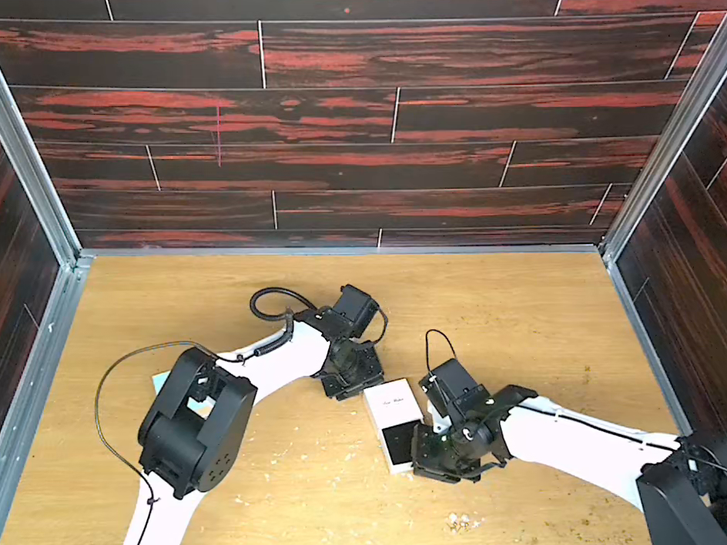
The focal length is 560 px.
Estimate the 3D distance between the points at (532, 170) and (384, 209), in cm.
29.1
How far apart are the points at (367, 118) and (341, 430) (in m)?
0.55
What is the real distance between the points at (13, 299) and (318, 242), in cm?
61.7
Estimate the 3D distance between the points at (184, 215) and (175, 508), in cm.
71.5
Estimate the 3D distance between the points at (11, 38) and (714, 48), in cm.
111.4
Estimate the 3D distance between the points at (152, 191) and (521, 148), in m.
0.71
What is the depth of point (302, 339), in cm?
71.0
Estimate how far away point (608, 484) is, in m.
0.53
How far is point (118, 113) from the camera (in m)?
0.99
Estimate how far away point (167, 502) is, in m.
0.59
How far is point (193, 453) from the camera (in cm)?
57.2
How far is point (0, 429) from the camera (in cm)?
100.9
